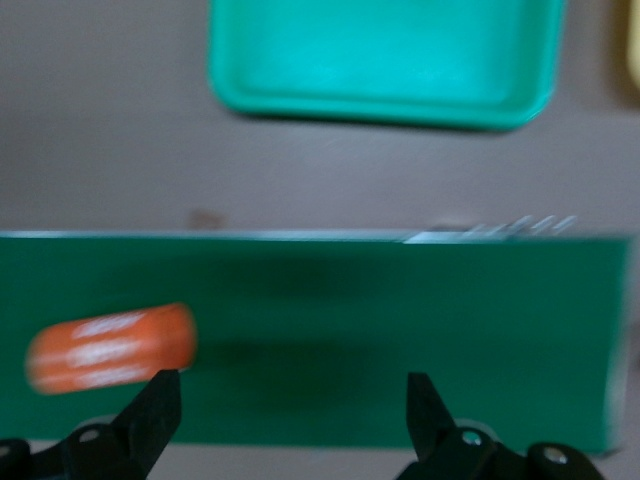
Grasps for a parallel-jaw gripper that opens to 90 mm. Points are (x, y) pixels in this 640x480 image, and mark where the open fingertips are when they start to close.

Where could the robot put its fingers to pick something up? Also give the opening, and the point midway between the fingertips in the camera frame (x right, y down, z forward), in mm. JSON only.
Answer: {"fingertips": [[120, 292], [125, 385]], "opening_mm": 62, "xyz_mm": [-128, 63, 247]}

